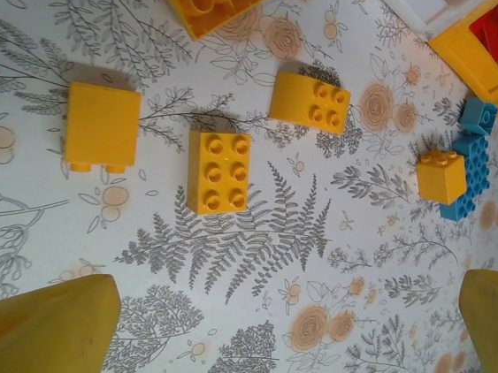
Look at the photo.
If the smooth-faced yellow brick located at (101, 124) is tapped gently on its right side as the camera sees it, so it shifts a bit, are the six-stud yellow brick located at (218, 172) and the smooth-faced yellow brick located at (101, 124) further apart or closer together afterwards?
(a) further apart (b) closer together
(a)
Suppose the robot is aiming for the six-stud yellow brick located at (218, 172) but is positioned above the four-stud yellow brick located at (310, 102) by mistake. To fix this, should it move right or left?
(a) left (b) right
(a)
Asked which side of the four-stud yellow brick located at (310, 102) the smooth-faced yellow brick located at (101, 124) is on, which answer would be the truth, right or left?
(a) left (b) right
(a)
